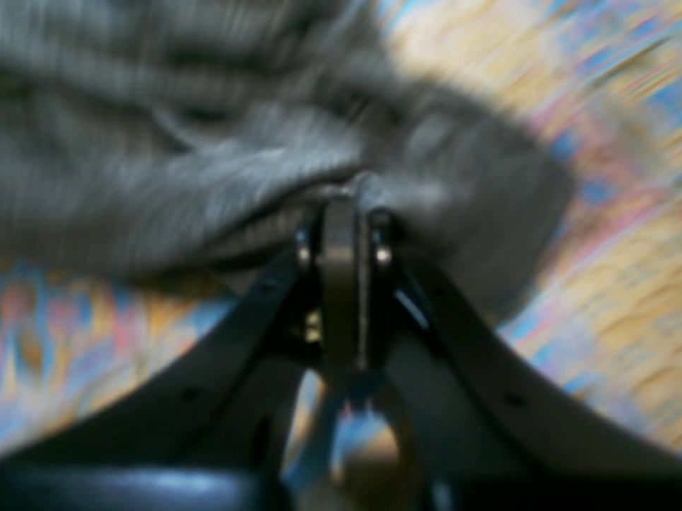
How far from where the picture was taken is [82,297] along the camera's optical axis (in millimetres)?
174

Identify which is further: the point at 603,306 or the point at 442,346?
the point at 603,306

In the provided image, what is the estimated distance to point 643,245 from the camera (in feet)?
0.698

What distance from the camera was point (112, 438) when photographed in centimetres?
4.9

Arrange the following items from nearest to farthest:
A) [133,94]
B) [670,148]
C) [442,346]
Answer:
[442,346]
[133,94]
[670,148]

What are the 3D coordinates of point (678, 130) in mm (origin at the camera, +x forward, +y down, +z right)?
(238, -79, 213)

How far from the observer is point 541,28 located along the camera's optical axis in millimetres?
251

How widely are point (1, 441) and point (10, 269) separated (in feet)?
0.235

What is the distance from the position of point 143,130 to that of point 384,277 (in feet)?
0.423

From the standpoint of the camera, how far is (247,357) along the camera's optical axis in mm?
65

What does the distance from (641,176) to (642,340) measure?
3.84 inches

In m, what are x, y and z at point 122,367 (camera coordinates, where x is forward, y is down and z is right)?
(0.169, 0.048, -0.094)

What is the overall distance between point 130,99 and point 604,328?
0.815 ft

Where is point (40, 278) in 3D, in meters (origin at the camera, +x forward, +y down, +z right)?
(0.174, 0.010, -0.133)

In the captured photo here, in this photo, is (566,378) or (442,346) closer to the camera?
(442,346)

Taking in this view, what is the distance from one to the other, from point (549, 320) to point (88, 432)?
202mm

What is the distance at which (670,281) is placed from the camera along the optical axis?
20.9 centimetres

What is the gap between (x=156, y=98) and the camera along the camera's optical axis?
0.534 feet

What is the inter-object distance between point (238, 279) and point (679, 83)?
1.005 ft

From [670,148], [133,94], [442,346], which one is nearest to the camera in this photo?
[442,346]

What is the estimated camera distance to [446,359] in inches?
2.65

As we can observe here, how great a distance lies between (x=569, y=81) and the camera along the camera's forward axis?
241 millimetres

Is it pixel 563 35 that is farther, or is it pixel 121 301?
pixel 563 35
